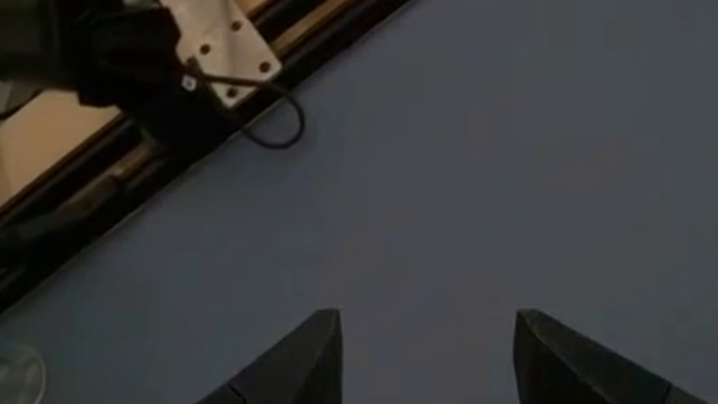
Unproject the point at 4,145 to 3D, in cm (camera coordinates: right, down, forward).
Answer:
(-31.2, -4.9, 52.6)

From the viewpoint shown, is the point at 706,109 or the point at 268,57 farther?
the point at 268,57

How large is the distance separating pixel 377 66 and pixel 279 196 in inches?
4.58

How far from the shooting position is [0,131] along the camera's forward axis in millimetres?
538

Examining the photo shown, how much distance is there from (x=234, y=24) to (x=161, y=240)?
173 millimetres

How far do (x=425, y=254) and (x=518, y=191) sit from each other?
6.7cm

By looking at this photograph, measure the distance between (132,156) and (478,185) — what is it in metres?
0.267

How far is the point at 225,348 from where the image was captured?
1.229ft

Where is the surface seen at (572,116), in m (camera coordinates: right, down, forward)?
(0.131, -0.052, 0.359)

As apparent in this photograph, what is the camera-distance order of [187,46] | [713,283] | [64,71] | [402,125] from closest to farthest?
[713,283] → [64,71] → [402,125] → [187,46]

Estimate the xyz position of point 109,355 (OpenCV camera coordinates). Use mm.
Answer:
(-171, 106, 402)

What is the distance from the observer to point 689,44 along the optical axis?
35.2 cm

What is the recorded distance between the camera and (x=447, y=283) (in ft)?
1.125

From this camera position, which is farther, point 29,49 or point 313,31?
point 313,31

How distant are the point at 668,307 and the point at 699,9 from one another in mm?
189

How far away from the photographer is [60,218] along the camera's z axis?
0.439m

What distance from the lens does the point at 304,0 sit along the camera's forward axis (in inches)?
17.86

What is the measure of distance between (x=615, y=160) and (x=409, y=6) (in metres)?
0.192

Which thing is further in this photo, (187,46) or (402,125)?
(187,46)

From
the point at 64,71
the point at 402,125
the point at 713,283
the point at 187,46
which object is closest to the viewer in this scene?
the point at 713,283

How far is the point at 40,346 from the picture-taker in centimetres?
42.6

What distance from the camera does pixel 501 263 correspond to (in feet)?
1.106

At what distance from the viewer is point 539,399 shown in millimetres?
90
